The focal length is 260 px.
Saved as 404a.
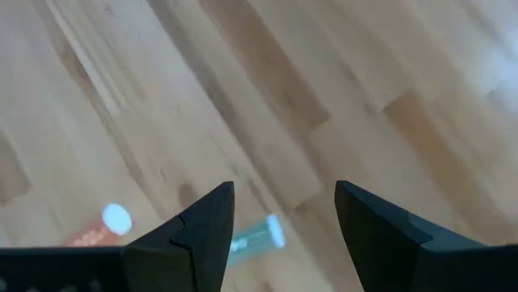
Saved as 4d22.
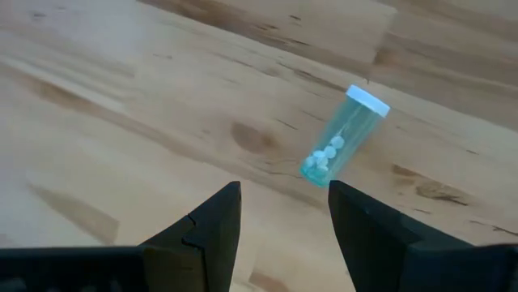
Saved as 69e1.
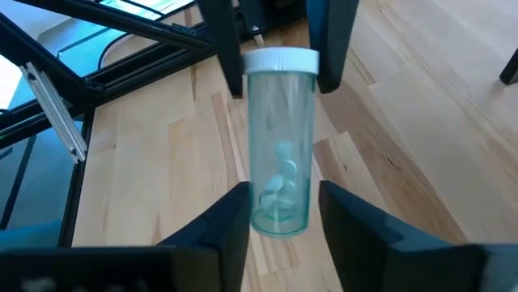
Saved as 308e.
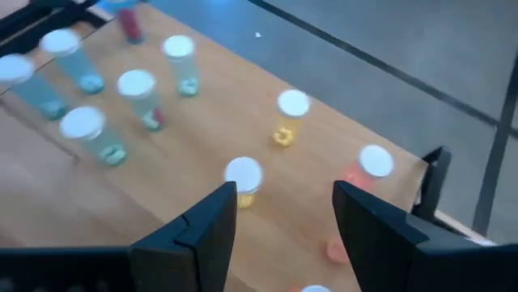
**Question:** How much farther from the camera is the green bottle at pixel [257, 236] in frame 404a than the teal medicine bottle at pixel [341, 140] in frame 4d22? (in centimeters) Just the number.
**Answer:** 6

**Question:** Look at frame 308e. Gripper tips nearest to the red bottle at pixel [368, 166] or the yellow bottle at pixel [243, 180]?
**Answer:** yellow bottle

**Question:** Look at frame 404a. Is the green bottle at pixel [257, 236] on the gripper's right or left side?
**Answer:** left

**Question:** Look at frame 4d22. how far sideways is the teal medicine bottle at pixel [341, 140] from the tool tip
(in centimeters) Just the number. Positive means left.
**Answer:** -4

